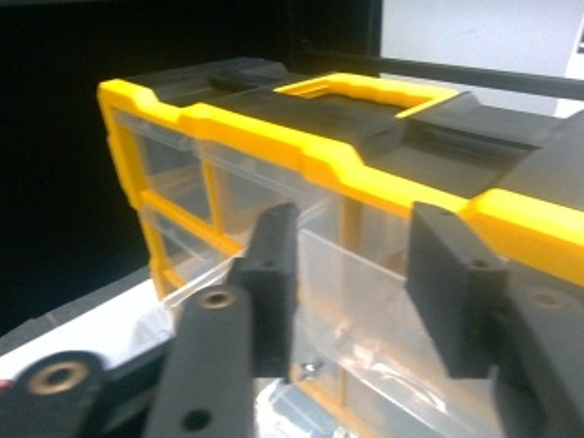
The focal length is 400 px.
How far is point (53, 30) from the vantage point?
2.948 feet

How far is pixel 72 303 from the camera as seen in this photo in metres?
1.200

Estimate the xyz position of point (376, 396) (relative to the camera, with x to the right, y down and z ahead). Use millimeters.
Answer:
(54, 112, 245)

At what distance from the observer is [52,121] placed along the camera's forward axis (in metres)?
0.954

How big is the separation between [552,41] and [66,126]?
1.401 m

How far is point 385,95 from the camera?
0.916 ft

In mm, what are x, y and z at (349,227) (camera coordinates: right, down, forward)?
(28, 4, 192)

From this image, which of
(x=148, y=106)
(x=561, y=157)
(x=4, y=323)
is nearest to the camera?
(x=561, y=157)

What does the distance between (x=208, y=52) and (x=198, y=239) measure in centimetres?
97.2

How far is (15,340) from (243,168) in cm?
122.6

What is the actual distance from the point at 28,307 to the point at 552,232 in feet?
4.122

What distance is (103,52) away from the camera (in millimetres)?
975

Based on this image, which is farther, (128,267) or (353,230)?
(128,267)

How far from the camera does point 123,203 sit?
1.135 meters

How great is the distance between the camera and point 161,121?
275mm

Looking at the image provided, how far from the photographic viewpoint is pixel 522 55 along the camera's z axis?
124.7 centimetres

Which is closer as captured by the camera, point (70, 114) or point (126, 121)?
point (126, 121)

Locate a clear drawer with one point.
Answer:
(360, 302)
